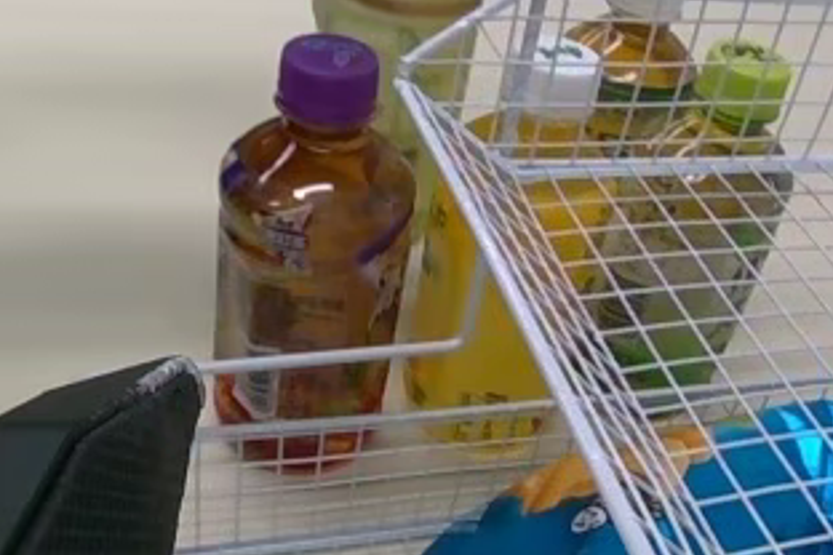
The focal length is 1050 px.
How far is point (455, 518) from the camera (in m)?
0.360
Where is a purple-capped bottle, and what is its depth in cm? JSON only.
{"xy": [319, 193], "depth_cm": 30.8}
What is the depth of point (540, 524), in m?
0.265
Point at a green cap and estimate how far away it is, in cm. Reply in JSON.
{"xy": [746, 76], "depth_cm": 33.6}
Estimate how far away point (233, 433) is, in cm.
30.7
